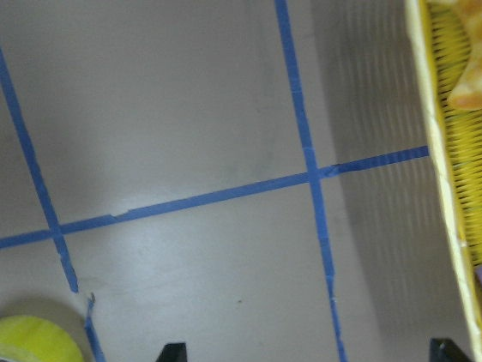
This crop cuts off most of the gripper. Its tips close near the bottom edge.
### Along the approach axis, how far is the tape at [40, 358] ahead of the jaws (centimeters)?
17.6 cm

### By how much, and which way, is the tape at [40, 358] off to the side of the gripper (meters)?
0.220 m to the left

